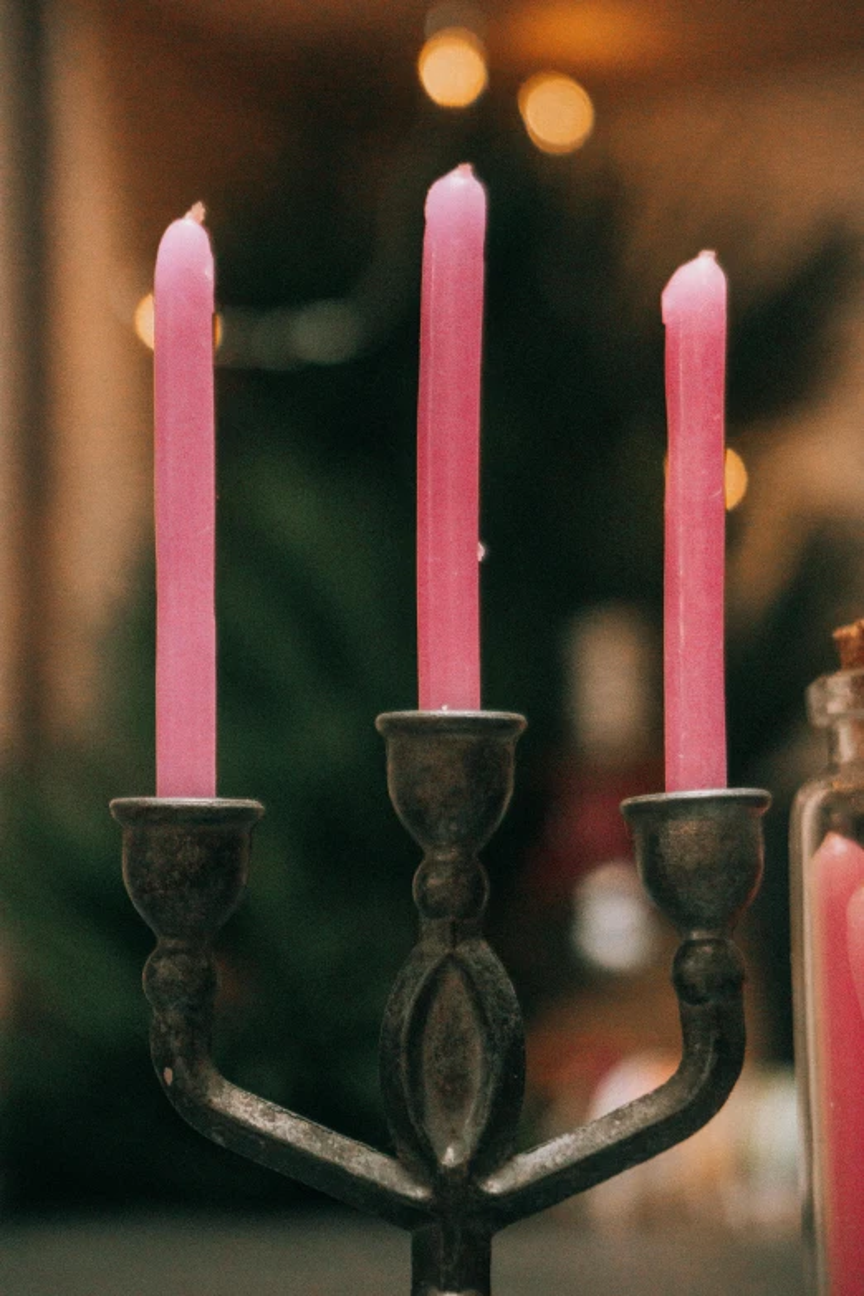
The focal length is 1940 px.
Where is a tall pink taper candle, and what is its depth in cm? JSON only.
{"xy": [184, 513], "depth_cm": 43.1}
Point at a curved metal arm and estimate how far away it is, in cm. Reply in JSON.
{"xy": [184, 997], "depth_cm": 43.6}
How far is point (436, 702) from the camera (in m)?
0.421
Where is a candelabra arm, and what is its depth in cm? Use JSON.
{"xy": [705, 984], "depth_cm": 43.5}
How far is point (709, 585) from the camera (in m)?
0.439
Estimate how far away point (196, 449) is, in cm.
43.1
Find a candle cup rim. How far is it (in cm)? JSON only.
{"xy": [184, 810], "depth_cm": 42.4}
